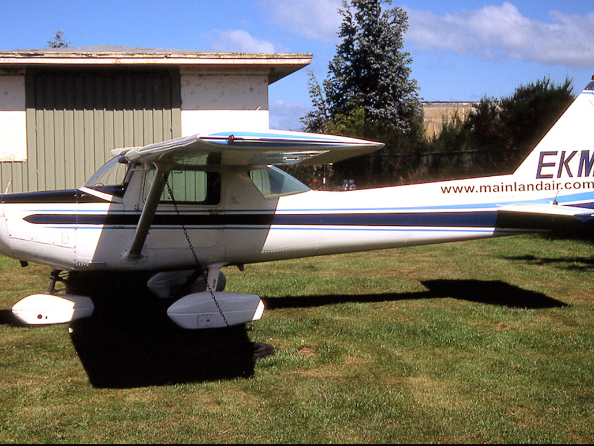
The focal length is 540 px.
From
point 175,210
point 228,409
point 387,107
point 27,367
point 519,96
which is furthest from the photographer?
point 387,107

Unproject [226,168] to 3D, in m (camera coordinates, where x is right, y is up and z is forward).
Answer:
(-0.79, 0.61, 6.03)

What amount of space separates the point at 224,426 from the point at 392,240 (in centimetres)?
359

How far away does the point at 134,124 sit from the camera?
11.9 meters

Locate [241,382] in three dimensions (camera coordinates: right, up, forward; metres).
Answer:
(-0.49, -1.38, 4.67)

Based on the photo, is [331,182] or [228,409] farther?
[331,182]

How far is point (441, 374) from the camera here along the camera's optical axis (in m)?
4.78

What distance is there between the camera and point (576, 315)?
6.43 metres

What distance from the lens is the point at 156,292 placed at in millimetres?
7057

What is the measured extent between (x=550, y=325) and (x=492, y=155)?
8498 mm

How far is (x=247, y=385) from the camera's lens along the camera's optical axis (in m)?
4.60

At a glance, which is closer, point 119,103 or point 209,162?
point 209,162

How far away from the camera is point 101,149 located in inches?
467

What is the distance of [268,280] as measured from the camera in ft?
28.0

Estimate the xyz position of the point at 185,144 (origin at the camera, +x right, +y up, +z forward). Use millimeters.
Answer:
(-886, 619, 4237)

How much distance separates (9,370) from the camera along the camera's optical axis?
4.91 m

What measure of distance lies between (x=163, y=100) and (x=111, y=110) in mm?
1150

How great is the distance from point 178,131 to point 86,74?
233cm

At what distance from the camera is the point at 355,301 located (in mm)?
7250

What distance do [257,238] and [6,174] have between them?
8024mm

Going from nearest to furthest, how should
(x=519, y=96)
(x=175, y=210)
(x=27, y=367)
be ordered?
1. (x=27, y=367)
2. (x=175, y=210)
3. (x=519, y=96)

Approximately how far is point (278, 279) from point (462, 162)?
7768mm

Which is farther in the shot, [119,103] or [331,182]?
[331,182]
